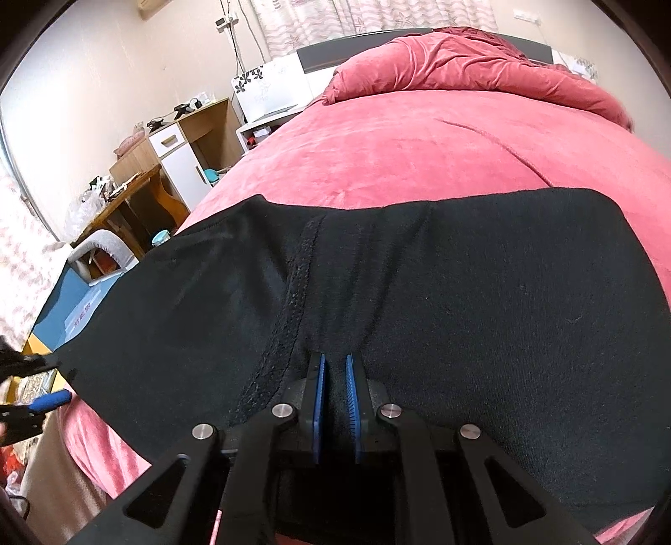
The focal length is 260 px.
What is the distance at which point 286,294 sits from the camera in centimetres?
16.7

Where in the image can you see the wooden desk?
[126,201]

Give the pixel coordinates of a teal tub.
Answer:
[160, 239]

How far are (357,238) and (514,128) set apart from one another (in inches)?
16.25

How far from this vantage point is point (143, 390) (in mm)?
149

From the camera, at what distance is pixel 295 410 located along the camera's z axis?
7.6cm

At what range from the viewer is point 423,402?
10.1 cm

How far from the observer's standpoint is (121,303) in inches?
8.49

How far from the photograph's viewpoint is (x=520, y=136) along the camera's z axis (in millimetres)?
276

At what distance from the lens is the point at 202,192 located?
143.1cm

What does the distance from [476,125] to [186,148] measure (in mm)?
1614

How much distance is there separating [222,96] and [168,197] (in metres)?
1.059

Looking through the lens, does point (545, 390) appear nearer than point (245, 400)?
Yes

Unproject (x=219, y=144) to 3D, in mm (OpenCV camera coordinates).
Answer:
(-981, -1268, 1789)

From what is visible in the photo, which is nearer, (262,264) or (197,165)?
(262,264)

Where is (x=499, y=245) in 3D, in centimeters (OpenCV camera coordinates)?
(10.5, -2.9, 13.8)

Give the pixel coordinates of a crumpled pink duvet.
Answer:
[461, 63]

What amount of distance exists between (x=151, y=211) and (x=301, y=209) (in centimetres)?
151.6

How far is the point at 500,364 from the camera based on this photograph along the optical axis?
99mm

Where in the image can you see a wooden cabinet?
(197, 155)

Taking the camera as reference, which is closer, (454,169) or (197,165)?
(454,169)

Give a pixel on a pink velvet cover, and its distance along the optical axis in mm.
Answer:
(420,143), 309 mm
